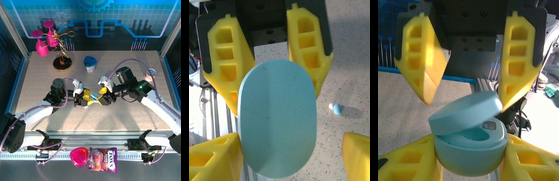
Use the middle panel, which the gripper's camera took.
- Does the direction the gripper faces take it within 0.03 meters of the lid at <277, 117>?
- yes
